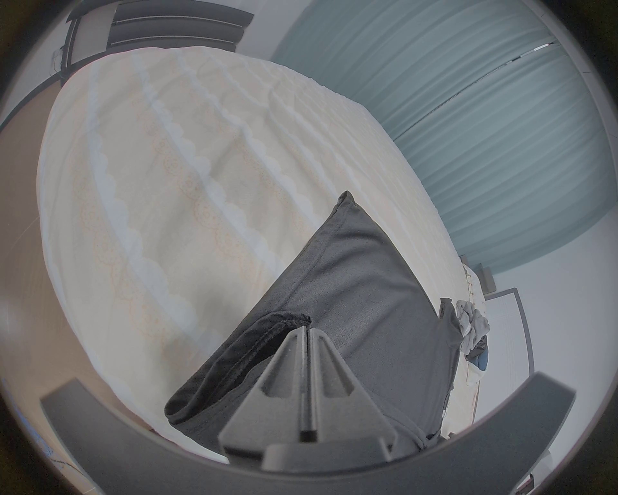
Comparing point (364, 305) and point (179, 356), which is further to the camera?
point (364, 305)

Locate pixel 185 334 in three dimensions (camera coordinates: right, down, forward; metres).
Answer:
(-0.076, 0.053, 0.083)

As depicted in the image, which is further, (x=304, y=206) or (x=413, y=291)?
(x=413, y=291)

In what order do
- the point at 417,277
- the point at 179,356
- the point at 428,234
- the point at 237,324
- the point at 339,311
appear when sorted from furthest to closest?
the point at 428,234 > the point at 417,277 > the point at 339,311 > the point at 237,324 > the point at 179,356

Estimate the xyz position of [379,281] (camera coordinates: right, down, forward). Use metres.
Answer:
(0.099, 0.045, 0.217)

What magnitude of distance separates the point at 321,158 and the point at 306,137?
4.8cm

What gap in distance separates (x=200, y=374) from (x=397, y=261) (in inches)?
11.67

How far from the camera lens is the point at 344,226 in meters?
0.207

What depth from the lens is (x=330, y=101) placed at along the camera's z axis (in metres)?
0.460

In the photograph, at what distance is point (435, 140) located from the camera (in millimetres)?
945

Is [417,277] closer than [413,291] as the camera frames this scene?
No

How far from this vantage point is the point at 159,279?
8.3 cm

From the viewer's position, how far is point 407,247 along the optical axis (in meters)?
0.337

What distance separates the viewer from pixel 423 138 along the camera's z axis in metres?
0.989

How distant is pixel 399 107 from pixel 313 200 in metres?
1.476

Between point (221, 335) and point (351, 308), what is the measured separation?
5.00 inches

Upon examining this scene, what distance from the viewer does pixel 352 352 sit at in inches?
5.69

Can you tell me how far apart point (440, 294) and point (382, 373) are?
1.325 ft

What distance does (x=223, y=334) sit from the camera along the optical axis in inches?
3.82

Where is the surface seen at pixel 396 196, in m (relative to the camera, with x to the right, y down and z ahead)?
(0.242, -0.144, 0.419)

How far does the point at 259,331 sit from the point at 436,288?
503mm

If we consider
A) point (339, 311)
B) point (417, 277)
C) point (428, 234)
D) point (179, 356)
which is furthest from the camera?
point (428, 234)

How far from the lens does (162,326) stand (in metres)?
0.075
